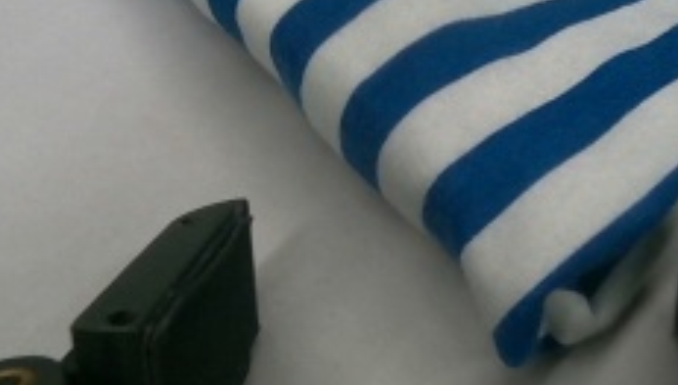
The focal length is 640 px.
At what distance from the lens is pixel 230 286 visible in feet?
0.272

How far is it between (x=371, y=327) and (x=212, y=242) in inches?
1.35

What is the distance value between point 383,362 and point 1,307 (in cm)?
6.4

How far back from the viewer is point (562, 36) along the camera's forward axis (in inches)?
3.79

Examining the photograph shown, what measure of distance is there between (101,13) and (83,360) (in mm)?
100

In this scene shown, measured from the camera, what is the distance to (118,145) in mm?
125

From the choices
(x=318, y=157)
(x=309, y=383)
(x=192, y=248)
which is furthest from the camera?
(x=318, y=157)

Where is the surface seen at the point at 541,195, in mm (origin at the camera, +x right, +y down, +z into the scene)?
(26, 0, 80)

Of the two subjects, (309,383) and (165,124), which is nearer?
(309,383)

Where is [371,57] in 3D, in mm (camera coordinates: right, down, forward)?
(5, -20, 95)

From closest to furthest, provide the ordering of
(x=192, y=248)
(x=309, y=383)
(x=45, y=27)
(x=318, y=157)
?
(x=192, y=248) → (x=309, y=383) → (x=318, y=157) → (x=45, y=27)

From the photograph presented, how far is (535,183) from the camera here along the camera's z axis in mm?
81

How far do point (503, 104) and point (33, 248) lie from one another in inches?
3.29

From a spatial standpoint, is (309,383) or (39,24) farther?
(39,24)

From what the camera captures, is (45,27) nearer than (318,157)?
No

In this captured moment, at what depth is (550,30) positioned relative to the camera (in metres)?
0.097

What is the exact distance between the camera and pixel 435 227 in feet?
0.289

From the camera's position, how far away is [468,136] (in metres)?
0.086

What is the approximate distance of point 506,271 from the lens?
3.12 inches

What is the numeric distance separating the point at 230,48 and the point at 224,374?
3.00 inches

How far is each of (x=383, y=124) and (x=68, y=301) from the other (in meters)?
0.061

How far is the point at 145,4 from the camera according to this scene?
0.144m

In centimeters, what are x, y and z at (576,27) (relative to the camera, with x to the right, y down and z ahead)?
(3.8, -2.6, 9.8)
